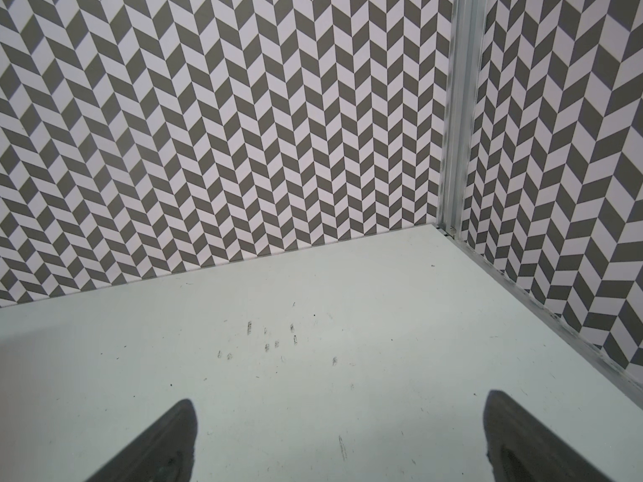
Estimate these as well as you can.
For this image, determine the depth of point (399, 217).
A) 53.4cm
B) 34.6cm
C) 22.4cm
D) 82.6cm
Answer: A
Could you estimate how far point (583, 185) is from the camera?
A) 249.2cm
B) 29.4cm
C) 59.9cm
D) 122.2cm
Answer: B
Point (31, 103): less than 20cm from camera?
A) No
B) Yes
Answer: A
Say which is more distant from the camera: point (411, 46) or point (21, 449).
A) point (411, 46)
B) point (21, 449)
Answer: A
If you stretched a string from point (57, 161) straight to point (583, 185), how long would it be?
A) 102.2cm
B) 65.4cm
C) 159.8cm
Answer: B
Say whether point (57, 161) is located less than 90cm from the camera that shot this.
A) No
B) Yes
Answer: B
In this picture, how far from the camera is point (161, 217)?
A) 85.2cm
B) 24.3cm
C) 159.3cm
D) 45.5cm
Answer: D
